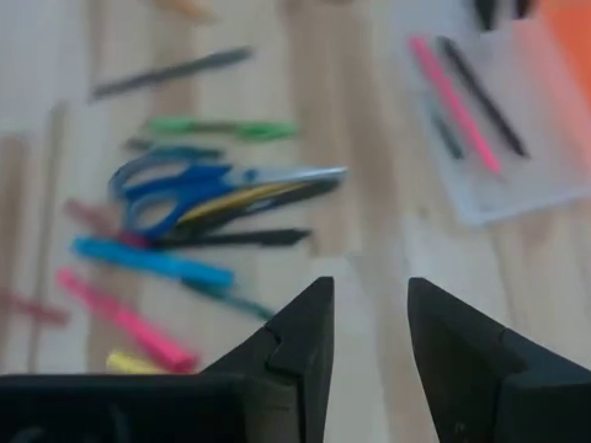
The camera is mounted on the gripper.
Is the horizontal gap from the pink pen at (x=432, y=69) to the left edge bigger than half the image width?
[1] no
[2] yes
2
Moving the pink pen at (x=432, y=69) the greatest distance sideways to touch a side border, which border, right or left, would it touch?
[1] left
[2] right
1
